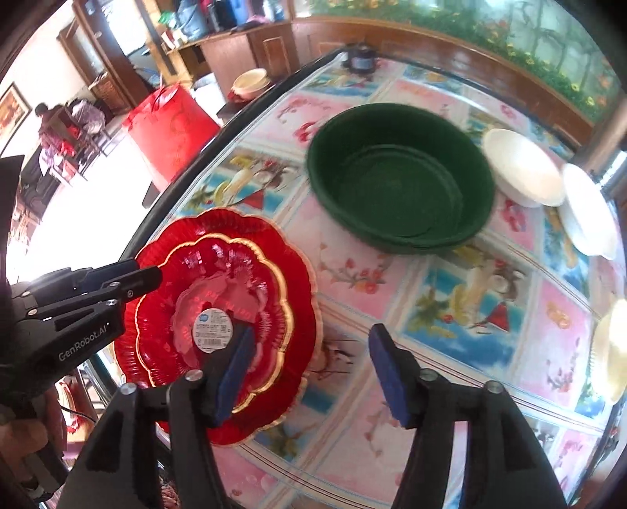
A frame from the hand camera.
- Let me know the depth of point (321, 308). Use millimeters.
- 206 mm
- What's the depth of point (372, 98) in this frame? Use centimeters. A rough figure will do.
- 31 cm
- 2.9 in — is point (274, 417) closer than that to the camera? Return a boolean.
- False
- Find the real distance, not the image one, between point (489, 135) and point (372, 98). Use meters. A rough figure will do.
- 0.19 m
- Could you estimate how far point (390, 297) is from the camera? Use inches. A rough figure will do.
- 8 in
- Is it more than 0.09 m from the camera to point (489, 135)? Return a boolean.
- True
